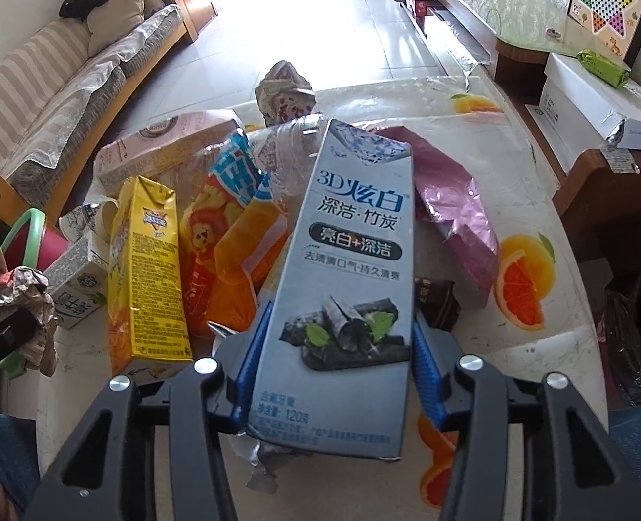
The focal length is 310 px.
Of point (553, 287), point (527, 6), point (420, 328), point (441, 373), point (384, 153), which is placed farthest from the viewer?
point (527, 6)

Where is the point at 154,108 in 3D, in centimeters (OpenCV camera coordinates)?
(-89.7, -77.2, 129.4)

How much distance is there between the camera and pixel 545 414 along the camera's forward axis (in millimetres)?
53

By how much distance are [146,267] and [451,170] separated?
0.676 feet

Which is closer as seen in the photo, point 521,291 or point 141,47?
point 521,291

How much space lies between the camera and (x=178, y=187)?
0.250m

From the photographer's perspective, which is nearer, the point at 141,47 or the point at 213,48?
the point at 141,47

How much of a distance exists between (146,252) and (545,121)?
696 millimetres

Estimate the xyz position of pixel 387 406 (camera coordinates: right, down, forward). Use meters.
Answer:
(0.020, 0.045, 0.084)

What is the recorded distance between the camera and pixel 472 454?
0.048 metres

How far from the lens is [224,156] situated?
0.180 metres

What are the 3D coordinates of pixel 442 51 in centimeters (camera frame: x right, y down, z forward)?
(41.7, -71.7, 81.0)

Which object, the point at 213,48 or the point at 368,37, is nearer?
the point at 368,37

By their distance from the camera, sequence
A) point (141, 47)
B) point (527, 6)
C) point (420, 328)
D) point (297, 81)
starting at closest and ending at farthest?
point (420, 328) < point (297, 81) < point (527, 6) < point (141, 47)

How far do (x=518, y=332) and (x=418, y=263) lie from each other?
85mm

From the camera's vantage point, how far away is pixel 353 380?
87mm

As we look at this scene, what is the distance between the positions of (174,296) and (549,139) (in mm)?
648

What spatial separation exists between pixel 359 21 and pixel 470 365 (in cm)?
190.9

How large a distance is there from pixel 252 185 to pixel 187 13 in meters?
2.452

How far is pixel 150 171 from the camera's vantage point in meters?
0.245

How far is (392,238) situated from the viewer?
11.6 cm

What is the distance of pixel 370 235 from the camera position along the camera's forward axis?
0.115m

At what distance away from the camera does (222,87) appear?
1.224 metres
